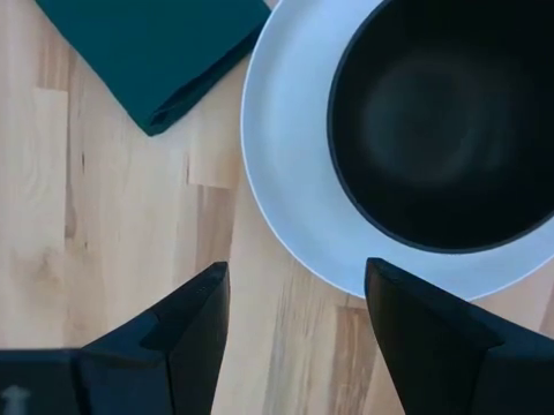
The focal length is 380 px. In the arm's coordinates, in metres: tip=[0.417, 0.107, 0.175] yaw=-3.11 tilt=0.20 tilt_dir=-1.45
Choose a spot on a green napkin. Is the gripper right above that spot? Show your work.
Green napkin: at (161, 46)
Going straight down, the gripper lands at: (279, 204)
Offset right in the picture ≈ -0.079 m
Offset up in the picture ≈ 0.107 m
Picture right, in the arm's axes = (cos(yaw), sin(yaw)) = (cos(-3.11), sin(-3.11)) = (-1.000, -0.032)
Picture up, in the arm's axes = (-sin(yaw), cos(yaw)) = (0.032, -1.000)
Move = offset right * picture right + offset up * picture up = -0.079 * (-1.000, -0.032) + 0.107 * (0.032, -1.000) = (0.082, -0.104) m
Target = tip + move = (0.417, 0.107) + (0.082, -0.104) = (0.499, 0.003) m
Length of the move = sqrt(0.082^2 + (-0.104)^2) = 0.132 m
Lined up (within 0.02 m)? 0.132 >= 0.02, so no
